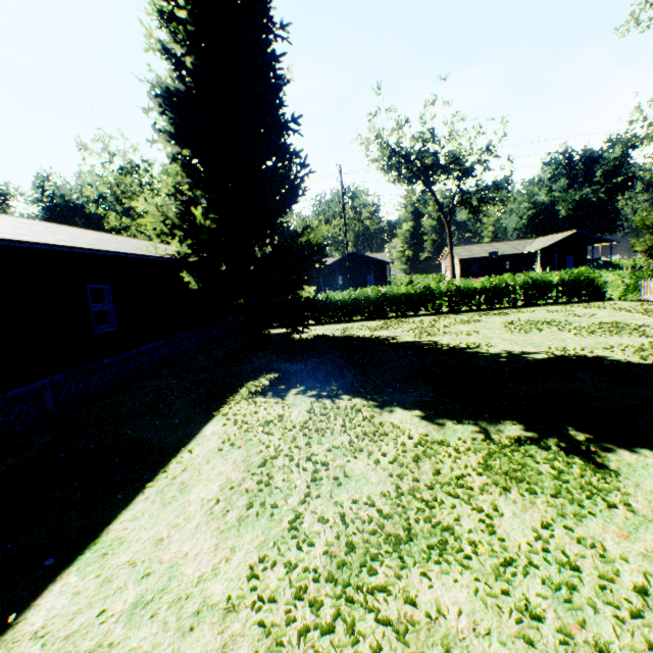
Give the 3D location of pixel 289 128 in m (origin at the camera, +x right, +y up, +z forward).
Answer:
(-1.61, 8.56, 14.08)

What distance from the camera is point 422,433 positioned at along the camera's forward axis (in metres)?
6.16

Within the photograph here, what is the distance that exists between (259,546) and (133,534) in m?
1.77

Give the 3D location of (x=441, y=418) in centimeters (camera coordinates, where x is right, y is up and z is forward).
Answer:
(233, -188, 664)

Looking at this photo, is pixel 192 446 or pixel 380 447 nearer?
pixel 380 447

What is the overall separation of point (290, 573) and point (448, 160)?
4189cm

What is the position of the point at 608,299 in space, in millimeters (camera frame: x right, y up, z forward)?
(18712, 1793, 21656)

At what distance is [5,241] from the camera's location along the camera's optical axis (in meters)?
6.88

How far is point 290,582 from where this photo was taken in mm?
3303

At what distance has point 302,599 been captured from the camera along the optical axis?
10.3 ft

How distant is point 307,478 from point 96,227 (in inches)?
3769

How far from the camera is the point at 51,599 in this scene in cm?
341

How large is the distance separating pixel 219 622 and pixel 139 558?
1.47 meters

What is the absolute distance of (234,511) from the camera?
4488 mm

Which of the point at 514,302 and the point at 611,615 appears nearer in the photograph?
the point at 611,615

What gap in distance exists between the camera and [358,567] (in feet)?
11.3

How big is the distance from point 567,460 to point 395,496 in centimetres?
265

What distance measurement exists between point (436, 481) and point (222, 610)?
3.02 m

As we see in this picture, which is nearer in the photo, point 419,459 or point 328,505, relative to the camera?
point 328,505

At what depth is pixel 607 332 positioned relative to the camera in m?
12.6

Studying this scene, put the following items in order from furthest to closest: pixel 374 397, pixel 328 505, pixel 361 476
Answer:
1. pixel 374 397
2. pixel 361 476
3. pixel 328 505

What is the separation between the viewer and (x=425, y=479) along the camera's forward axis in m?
4.80

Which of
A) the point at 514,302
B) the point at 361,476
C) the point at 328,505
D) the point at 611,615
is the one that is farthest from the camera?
the point at 514,302
